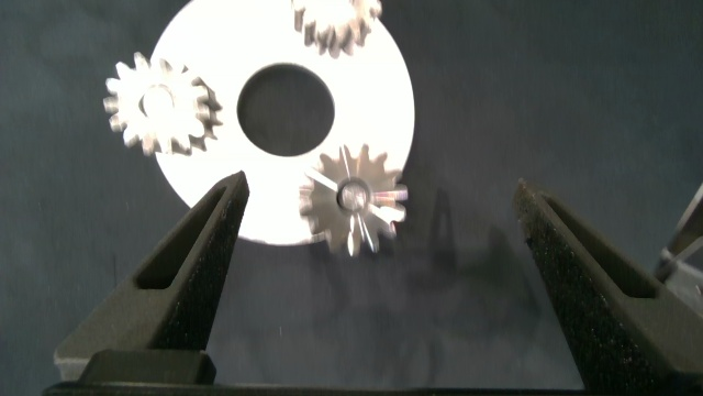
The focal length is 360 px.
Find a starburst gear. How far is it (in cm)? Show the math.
Pixel: (353, 209)
Opposite edges: (354, 158), (354, 255)
Size in pixels = 255 - 158 = 97 px
Real size ≈ 4.4 cm
Distance from the camera = focal length * real size / size in pixels = 360 * 4.4 / 97 = 16.3 cm
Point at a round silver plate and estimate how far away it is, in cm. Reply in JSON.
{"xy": [227, 37], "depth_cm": 17.9}
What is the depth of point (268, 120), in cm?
19.1
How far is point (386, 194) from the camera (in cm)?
16.1
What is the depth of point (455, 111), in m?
0.211
